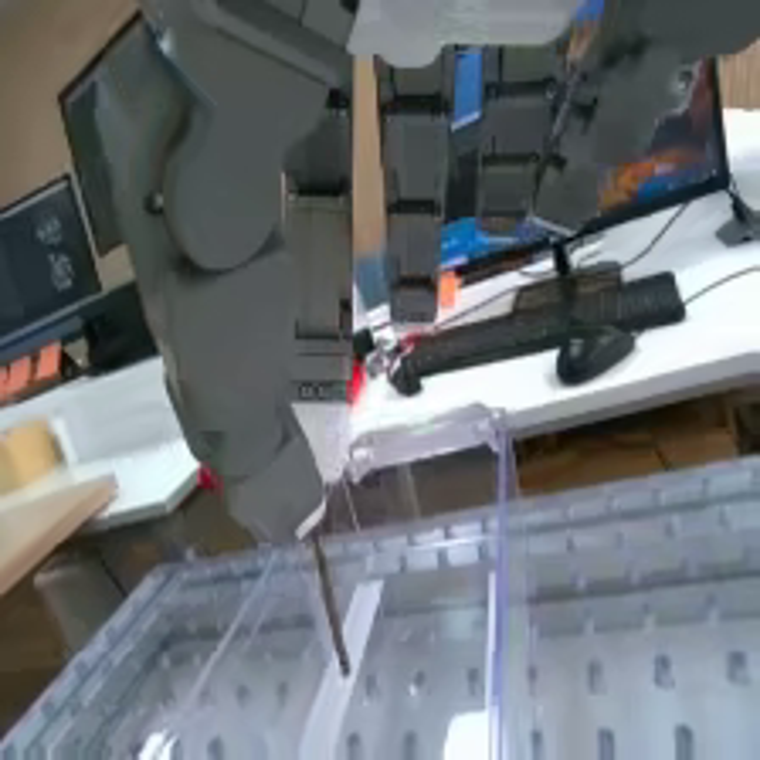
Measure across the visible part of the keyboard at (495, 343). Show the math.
Real size ≈ 42.4 cm
Edge pixels: (392, 372), (677, 294)
Size in pixels = √((677 - 392)² + (372 - 294)²) = 295 px
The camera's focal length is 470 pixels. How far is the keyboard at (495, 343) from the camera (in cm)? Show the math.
Depth = focal length × real size / size in pixels = 470 × 42.4 / 295 = 67.6 cm
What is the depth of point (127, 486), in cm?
86.6
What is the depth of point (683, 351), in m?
0.54
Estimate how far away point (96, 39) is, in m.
2.66
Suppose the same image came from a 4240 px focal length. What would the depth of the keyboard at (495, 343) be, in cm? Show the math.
Depth = focal length × real size / size in pixels = 4240 × 42.4 / 295 = 609.4 cm
